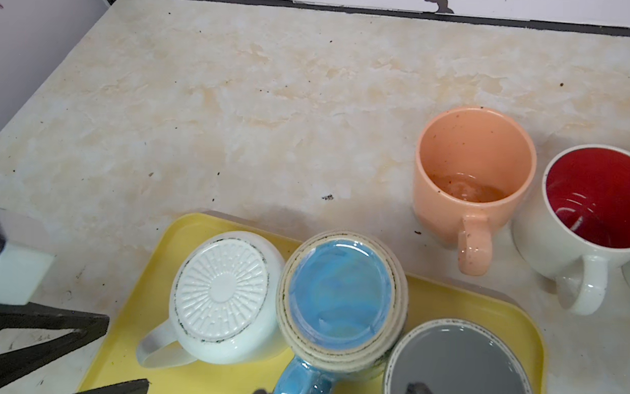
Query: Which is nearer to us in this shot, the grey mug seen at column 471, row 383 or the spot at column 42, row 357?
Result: grey mug seen at column 471, row 383
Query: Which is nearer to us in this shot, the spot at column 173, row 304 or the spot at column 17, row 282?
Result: spot at column 17, row 282
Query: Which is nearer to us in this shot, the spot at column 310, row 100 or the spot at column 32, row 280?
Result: spot at column 32, row 280
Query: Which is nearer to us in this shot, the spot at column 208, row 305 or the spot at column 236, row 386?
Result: spot at column 208, row 305
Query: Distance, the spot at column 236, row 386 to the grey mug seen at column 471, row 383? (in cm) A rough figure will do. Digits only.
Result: 21
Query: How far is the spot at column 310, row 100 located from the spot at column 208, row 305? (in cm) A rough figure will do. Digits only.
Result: 29
